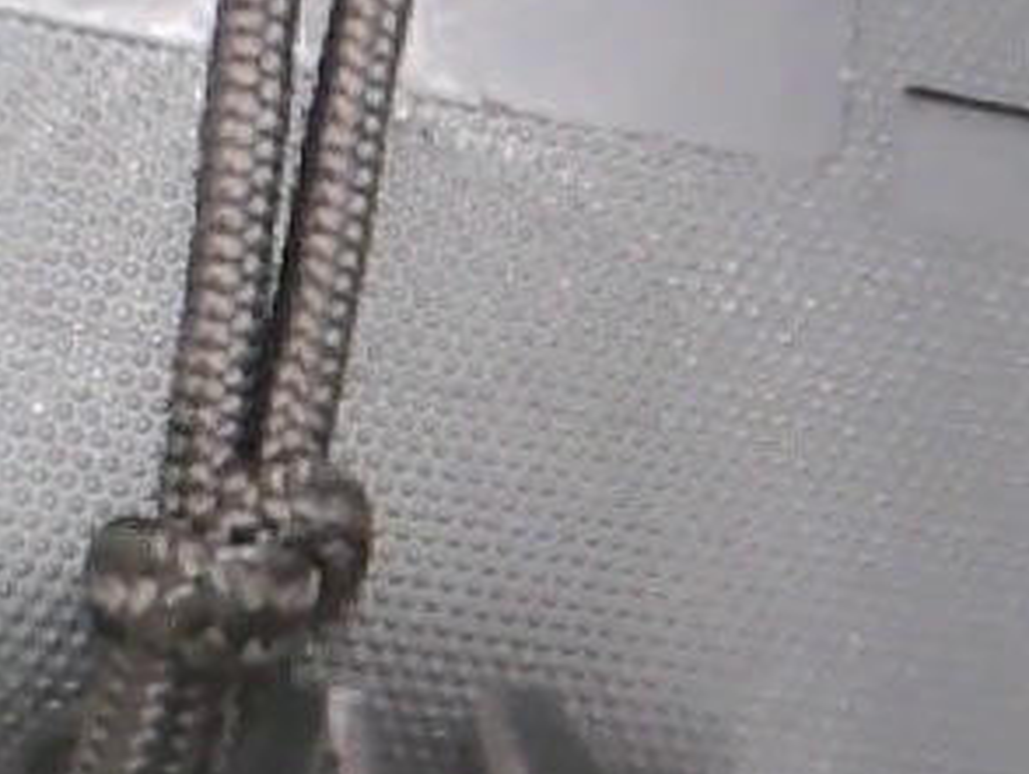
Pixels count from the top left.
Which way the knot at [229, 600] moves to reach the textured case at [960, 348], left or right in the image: right.
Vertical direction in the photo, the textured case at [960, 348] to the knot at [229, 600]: down.
